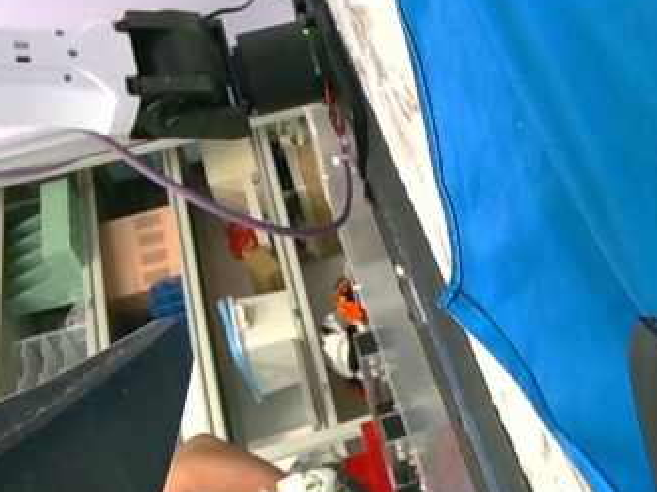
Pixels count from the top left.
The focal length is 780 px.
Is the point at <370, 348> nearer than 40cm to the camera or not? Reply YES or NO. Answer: NO
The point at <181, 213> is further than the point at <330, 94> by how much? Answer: Approximately 230.2cm
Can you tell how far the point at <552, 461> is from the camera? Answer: Approximately 26.1cm
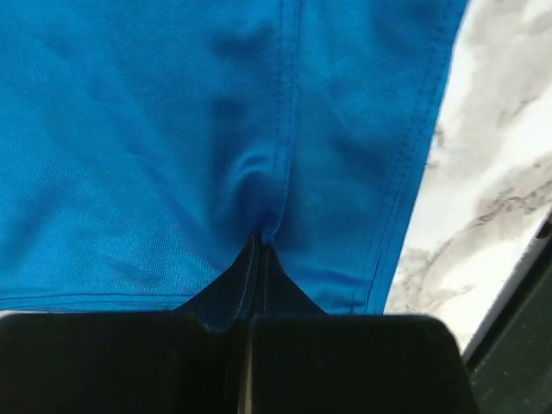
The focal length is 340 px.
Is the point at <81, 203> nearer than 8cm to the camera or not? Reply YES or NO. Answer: NO
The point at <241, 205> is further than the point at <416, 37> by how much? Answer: Approximately 2.6cm
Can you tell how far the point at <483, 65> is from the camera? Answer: Approximately 12.2cm
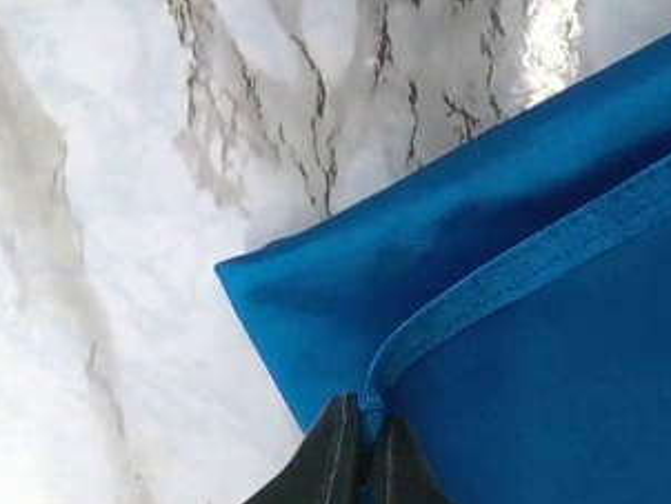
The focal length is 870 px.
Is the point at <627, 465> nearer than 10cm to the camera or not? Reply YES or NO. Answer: NO
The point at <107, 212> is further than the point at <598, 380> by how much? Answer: Approximately 4.1cm
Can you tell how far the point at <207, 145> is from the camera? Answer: Approximately 19.7cm
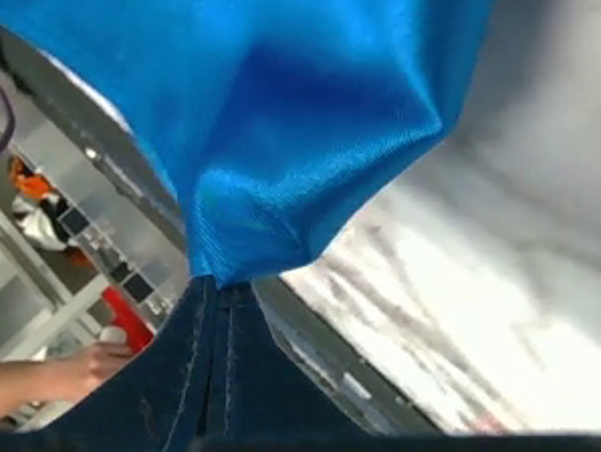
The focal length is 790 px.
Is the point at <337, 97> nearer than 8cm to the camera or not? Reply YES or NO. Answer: NO
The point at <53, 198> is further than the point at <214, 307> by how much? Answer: Approximately 208.2cm
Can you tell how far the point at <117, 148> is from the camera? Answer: Approximately 40.5cm
